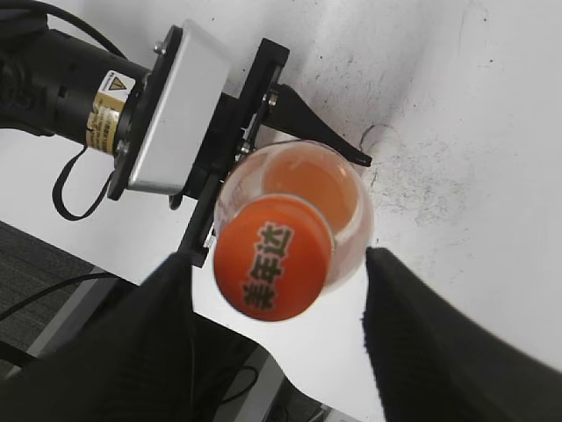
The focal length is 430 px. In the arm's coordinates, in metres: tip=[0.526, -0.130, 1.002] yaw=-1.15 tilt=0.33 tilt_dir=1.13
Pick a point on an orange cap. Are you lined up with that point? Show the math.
Orange cap: pixel (274, 250)
Spot straight below the gripper: (279, 285)
Offset right in the picture ~ 0.002 m
Offset up in the picture ~ 0.016 m
Picture right, in the arm's axes = (cos(yaw), sin(yaw)) = (cos(-1.15), sin(-1.15)) = (0.408, -0.913)
Picture up, in the arm's axes = (-sin(yaw), cos(yaw)) = (0.913, 0.408)
Move = offset right * picture right + offset up * picture up = 0.002 * (0.408, -0.913) + 0.016 * (0.913, 0.408) = (0.015, 0.005) m
Goal = tip + move = (0.526, -0.130) + (0.015, 0.005) = (0.541, -0.125) m
Distance to move = sqrt(0.015**2 + 0.005**2) = 0.016 m
Lined up (within 0.02 m)? 0.016 < 0.02, so yes
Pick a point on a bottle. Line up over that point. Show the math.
Bottle: pixel (293, 210)
Spot straight below the gripper: (279, 285)
Offset right in the picture ~ 0.005 m
Offset up in the picture ~ 0.024 m
Picture right, in the arm's axes = (cos(yaw), sin(yaw)) = (cos(-1.15), sin(-1.15)) = (0.408, -0.913)
Picture up, in the arm's axes = (-sin(yaw), cos(yaw)) = (0.913, 0.408)
Move = offset right * picture right + offset up * picture up = 0.005 * (0.408, -0.913) + 0.024 * (0.913, 0.408) = (0.024, 0.005) m
Goal = tip + move = (0.526, -0.130) + (0.024, 0.005) = (0.550, -0.125) m
Distance to move = sqrt(0.024**2 + 0.005**2) = 0.025 m
Lined up before moving (within 0.02 m)? 0.025 >= 0.02, so no
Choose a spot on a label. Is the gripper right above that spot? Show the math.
Label: pixel (116, 87)
Spot straight below the gripper: (279, 285)
Offset right in the picture ~ -0.107 m
Offset up in the picture ~ 0.062 m
Picture right, in the arm's axes = (cos(yaw), sin(yaw)) = (cos(-1.15), sin(-1.15)) = (0.408, -0.913)
Picture up, in the arm's axes = (-sin(yaw), cos(yaw)) = (0.913, 0.408)
Move = offset right * picture right + offset up * picture up = -0.107 * (0.408, -0.913) + 0.062 * (0.913, 0.408) = (0.013, 0.123) m
Goal = tip + move = (0.526, -0.130) + (0.013, 0.123) = (0.539, -0.007) m
Distance to move = sqrt(0.013**2 + 0.123**2) = 0.124 m
Lined up (within 0.02 m)? 0.124 >= 0.02, so no
